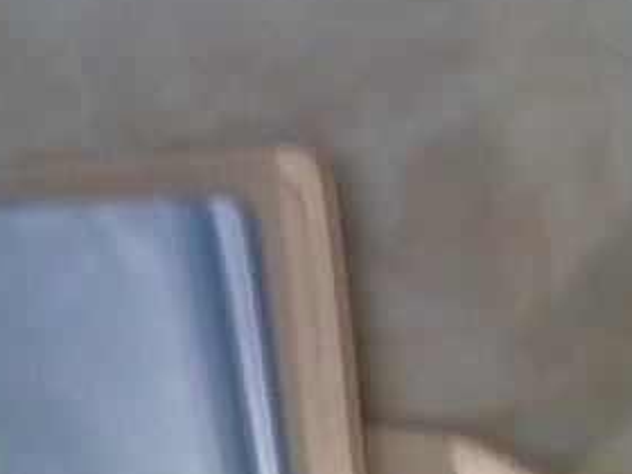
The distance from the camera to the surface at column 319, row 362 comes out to 5.2 inches.
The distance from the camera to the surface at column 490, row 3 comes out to 4.3 inches.
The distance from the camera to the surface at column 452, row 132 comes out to 4.6 inches.
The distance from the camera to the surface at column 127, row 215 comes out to 5.6 inches.
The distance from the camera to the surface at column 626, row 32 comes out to 4.1 inches.
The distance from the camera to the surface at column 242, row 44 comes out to 5.0 inches.
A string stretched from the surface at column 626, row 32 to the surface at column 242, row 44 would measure 2.0 inches.
